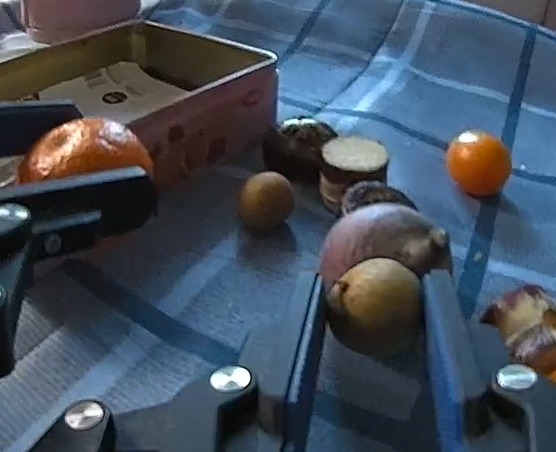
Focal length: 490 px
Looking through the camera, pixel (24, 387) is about 153 mm away.
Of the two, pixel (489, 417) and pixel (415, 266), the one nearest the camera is pixel (489, 417).
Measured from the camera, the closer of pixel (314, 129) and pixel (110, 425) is pixel (110, 425).
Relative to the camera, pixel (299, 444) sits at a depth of 81 mm.
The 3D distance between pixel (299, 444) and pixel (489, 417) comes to 33 mm.
